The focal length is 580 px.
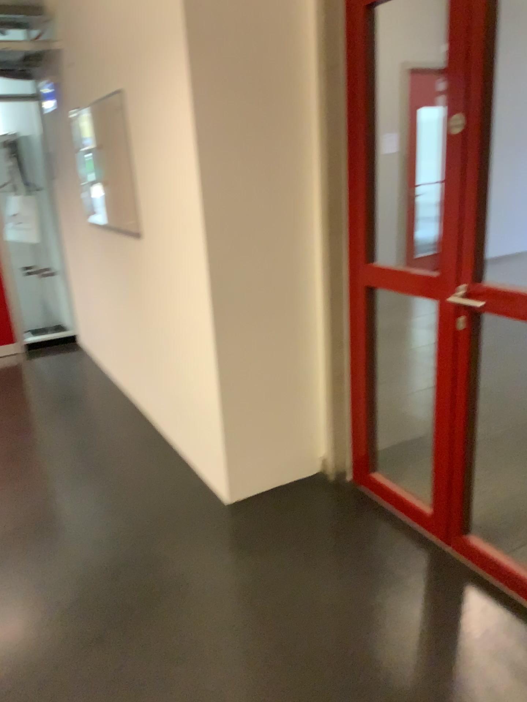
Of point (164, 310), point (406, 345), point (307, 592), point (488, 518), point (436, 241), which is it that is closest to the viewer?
point (436, 241)

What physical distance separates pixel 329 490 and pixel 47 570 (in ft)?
4.30

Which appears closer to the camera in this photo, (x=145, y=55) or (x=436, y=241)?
(x=436, y=241)

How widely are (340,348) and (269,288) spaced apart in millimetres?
420

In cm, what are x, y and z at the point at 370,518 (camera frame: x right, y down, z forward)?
(48, 78, 260)

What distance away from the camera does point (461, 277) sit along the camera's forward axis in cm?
195

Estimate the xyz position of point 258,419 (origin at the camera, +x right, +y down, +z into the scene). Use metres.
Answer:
(-0.02, 0.36, 2.72)

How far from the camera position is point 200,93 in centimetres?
222

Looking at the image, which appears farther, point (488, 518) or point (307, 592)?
point (488, 518)

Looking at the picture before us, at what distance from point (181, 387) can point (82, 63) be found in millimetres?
1901

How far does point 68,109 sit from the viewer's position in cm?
365

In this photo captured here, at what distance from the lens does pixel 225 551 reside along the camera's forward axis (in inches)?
96.0

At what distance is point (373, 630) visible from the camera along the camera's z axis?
1.97 m

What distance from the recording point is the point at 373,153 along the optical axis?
8.89ft

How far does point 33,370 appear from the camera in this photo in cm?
488

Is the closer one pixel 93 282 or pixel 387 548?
pixel 387 548

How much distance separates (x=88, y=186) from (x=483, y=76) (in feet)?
8.14

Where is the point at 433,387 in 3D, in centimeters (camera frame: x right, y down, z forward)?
(62, 16, 212)

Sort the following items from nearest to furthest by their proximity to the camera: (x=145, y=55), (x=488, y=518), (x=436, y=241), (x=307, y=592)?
1. (x=436, y=241)
2. (x=307, y=592)
3. (x=145, y=55)
4. (x=488, y=518)

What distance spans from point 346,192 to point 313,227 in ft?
0.89

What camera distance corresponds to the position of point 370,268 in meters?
2.34

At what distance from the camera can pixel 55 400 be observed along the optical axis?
4195mm

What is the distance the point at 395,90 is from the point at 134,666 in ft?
8.34
